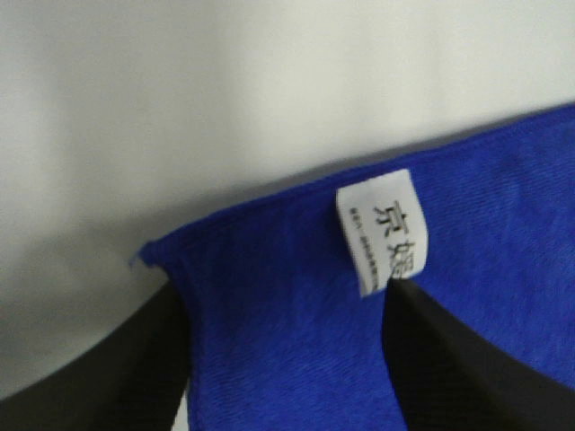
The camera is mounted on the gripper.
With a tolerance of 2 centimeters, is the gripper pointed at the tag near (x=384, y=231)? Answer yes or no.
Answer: no
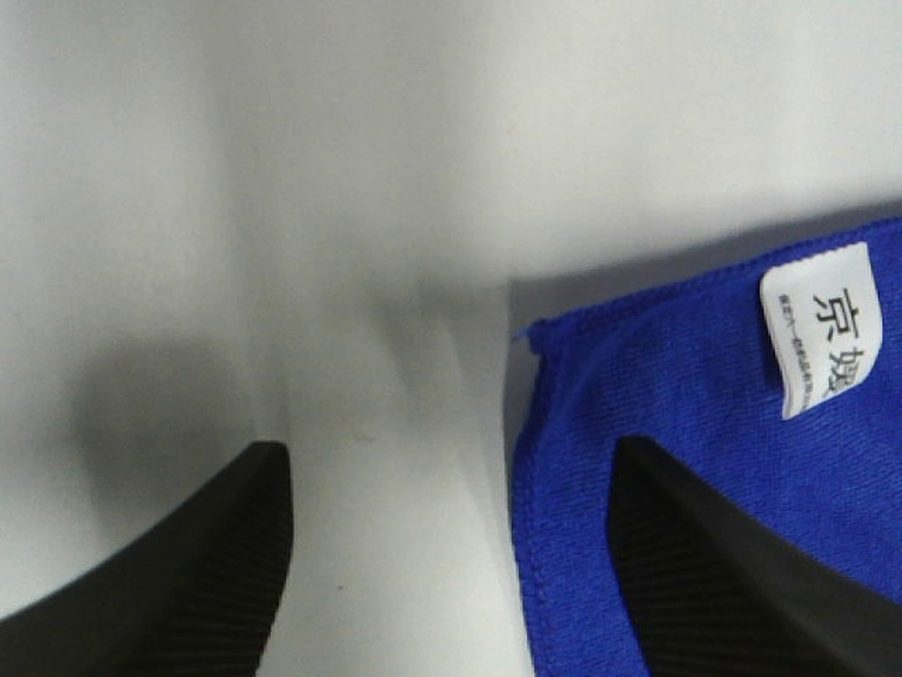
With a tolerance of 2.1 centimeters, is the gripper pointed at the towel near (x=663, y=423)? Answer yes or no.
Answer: no
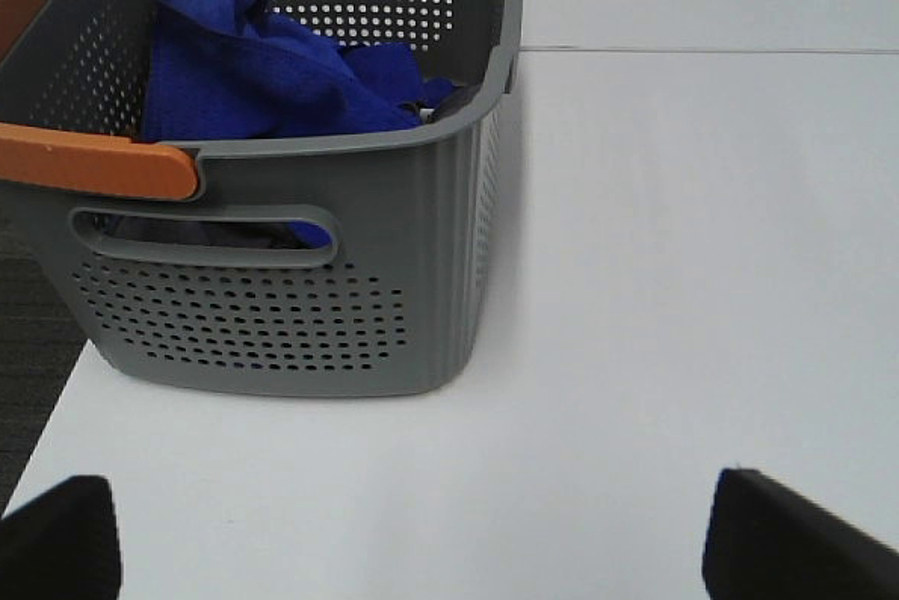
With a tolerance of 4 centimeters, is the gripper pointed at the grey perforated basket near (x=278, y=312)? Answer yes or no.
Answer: no
